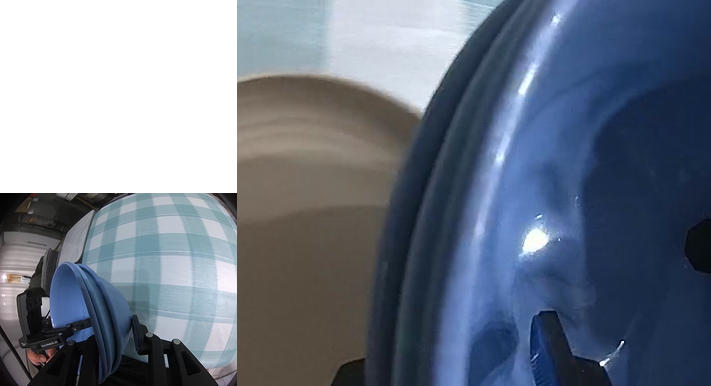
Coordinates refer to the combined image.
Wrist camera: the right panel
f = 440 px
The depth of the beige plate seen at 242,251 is 16.4 centimeters.
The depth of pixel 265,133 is 15.8 centimeters.
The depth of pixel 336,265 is 18.0 centimeters.
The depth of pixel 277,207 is 16.9 centimeters.
